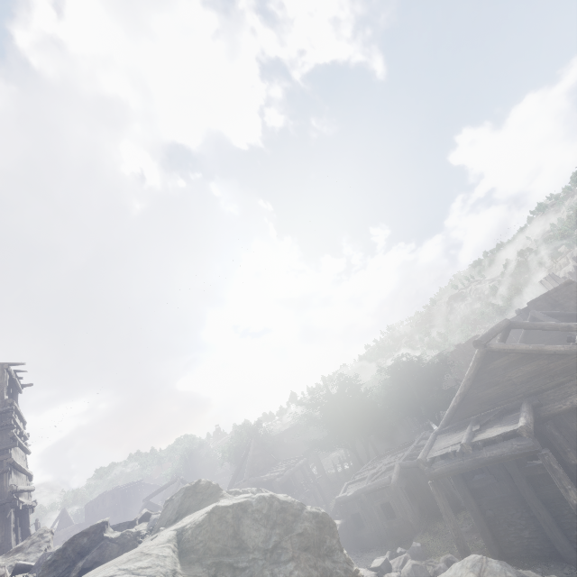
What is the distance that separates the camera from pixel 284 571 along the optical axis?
15.1ft

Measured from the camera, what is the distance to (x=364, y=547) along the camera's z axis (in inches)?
702

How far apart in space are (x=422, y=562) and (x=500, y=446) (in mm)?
6805

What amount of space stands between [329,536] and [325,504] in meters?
32.4

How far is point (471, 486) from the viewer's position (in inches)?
510

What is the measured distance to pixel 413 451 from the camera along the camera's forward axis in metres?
22.8

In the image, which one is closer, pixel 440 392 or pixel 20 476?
pixel 20 476

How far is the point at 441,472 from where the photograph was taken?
11.9 m

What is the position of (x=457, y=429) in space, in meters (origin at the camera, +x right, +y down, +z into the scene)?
(7.96, 6.64, 13.58)

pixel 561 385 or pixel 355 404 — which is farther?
pixel 355 404

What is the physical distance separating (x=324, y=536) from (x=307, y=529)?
0.72m

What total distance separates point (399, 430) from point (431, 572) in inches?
1202

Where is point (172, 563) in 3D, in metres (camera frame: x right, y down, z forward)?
(-1.69, 4.01, 4.21)

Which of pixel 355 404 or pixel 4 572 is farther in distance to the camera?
pixel 355 404

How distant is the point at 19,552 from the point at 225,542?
8.05 meters

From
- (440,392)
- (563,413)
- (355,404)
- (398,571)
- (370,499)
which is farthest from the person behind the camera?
(355,404)

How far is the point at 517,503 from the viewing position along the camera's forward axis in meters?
11.7

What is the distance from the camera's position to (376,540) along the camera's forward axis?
18.0 metres

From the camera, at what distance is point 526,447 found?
998cm

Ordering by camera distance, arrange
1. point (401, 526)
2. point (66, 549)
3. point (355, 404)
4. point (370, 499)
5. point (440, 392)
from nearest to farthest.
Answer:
1. point (66, 549)
2. point (401, 526)
3. point (370, 499)
4. point (440, 392)
5. point (355, 404)

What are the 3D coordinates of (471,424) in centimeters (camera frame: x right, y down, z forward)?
(807, 597, 1270)

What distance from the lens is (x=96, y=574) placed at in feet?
13.0

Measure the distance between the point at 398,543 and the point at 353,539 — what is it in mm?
3205
